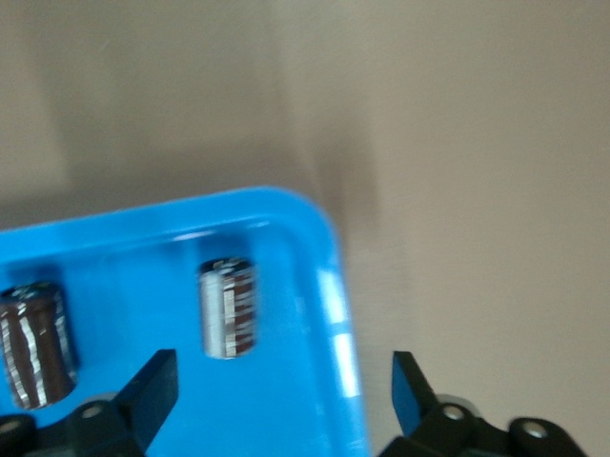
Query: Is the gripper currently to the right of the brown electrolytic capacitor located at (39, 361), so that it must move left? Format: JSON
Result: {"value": true}
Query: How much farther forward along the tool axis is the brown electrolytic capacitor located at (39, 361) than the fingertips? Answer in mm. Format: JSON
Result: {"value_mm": 28}
